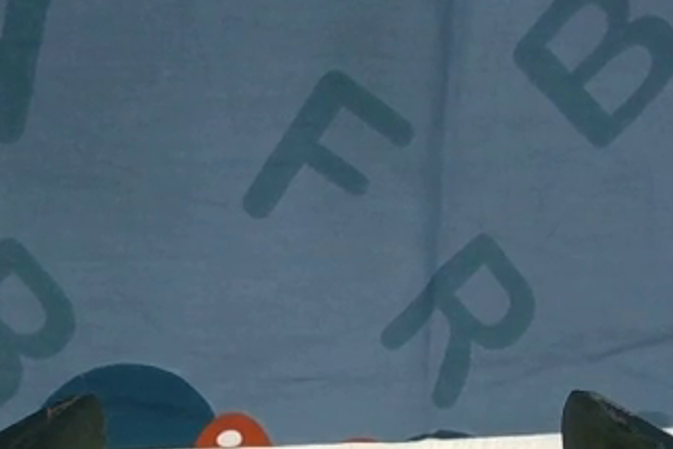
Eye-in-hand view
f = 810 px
- What is the distance that the fingertips are from the dark blue lettered placemat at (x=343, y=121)? In millimetres, please.
- The distance from the fingertips to the dark blue lettered placemat is 154 millimetres.
